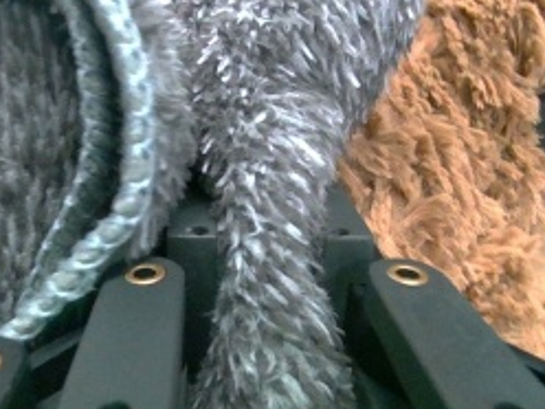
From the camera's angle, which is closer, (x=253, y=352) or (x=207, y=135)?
(x=253, y=352)

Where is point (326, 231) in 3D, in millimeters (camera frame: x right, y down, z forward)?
(9, 5, 88)

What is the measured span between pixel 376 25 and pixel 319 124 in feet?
0.08

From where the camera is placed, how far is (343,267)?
0.283 ft

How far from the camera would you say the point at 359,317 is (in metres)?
0.08

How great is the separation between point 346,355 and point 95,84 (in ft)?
0.21

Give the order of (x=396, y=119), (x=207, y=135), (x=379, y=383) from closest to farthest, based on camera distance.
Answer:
(x=379, y=383)
(x=207, y=135)
(x=396, y=119)

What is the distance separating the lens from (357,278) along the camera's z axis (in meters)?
0.09

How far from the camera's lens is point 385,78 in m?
0.11

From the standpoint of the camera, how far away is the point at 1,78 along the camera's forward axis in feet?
0.35

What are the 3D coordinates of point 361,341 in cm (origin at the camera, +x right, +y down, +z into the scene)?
(1.4, 2.3, 8.0)

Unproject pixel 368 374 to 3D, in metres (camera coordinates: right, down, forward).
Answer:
(0.015, 0.027, 0.076)

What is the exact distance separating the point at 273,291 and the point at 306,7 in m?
0.06

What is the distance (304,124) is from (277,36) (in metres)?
0.02

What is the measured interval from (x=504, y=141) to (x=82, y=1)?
0.499ft

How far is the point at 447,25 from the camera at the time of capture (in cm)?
16.8

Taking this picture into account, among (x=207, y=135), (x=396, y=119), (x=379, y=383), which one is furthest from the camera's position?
(x=396, y=119)

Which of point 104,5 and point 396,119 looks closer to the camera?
point 104,5

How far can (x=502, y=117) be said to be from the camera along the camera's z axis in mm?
175

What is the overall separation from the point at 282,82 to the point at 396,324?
53 millimetres

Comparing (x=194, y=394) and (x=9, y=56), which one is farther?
(x=9, y=56)

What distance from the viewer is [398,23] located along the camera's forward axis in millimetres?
106

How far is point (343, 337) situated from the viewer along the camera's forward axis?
86mm
